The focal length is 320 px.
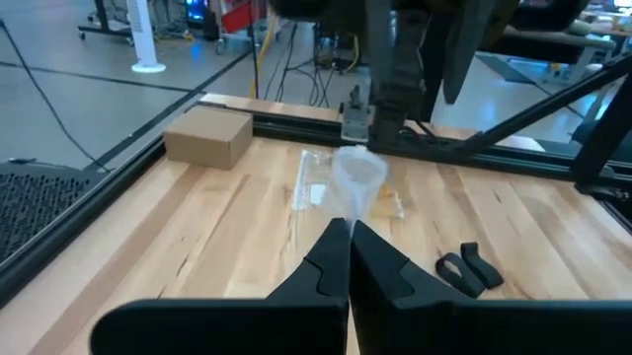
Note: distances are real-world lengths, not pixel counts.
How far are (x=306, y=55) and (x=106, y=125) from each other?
2.170 meters

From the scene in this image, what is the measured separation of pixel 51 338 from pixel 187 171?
265 millimetres

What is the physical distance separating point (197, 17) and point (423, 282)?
463.4 cm

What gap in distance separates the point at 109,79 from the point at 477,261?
11.082 ft

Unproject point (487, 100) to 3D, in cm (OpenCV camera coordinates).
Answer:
(163.8, -78.4, 308.6)

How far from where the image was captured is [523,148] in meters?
0.662

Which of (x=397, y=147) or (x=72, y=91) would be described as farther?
(x=72, y=91)

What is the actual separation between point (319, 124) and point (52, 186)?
556 mm

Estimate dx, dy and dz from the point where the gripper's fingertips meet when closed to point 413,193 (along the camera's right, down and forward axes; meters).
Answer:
(0.137, 0.001, 0.389)

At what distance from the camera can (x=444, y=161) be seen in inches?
23.12

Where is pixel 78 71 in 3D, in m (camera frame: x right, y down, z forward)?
(-2.219, -1.010, 2.922)

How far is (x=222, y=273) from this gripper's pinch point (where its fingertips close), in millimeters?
265

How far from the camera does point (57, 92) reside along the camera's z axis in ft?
8.245

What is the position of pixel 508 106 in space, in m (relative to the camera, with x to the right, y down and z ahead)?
(1.777, -0.692, 2.977)

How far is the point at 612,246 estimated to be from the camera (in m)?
0.442

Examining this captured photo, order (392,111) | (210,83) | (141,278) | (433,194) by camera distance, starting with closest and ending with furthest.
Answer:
1. (141,278)
2. (433,194)
3. (392,111)
4. (210,83)

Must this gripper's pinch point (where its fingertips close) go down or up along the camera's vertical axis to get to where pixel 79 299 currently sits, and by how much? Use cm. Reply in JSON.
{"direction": "down", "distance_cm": 9.2}

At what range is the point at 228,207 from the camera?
0.425 meters

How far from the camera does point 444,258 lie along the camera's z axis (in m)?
0.366

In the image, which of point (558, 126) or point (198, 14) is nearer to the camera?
point (558, 126)

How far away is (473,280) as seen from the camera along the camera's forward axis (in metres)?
0.349

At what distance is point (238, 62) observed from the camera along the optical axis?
366.4 cm

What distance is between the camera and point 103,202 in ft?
1.294

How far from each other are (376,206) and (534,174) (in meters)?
0.340

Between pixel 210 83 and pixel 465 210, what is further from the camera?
pixel 210 83

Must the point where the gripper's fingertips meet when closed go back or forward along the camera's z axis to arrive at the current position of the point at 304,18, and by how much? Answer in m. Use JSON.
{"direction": "forward", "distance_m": 0.098}

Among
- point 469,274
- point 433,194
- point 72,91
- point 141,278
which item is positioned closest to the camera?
point 141,278
